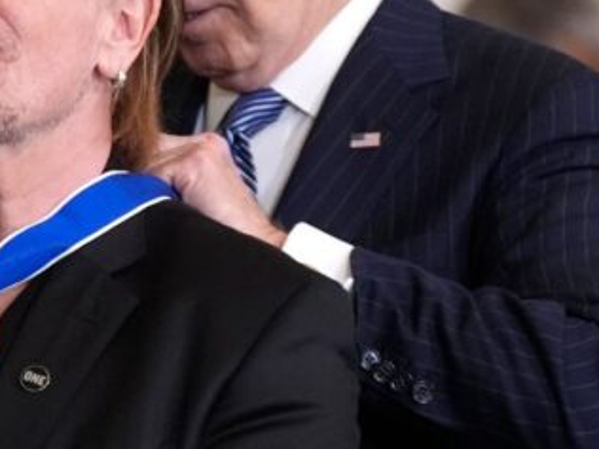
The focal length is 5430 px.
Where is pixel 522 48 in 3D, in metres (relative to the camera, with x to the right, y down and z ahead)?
(0.26, -0.20, 6.28)

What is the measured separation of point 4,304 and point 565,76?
0.90 meters

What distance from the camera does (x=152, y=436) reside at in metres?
5.17

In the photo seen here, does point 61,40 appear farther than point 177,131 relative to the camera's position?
No

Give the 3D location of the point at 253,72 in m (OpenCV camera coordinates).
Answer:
(-0.05, -0.18, 6.37)

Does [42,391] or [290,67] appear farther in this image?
[290,67]

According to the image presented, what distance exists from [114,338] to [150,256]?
0.17 m

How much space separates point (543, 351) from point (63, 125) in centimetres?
55

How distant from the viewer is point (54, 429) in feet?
17.2

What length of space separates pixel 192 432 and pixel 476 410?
55cm

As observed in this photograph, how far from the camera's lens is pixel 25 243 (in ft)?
17.8

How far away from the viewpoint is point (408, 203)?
613cm

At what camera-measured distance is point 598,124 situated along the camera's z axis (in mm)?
6030

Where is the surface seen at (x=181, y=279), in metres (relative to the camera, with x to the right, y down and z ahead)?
(-0.12, 0.05, 5.42)

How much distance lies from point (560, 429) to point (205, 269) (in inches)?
16.7

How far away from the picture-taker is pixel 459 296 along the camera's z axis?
5697mm

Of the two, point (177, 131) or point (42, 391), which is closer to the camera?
point (42, 391)

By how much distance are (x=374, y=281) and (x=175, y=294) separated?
0.35 m

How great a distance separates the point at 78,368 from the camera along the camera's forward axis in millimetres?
5304

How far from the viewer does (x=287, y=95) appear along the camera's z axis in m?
6.39

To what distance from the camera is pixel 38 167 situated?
5487 millimetres
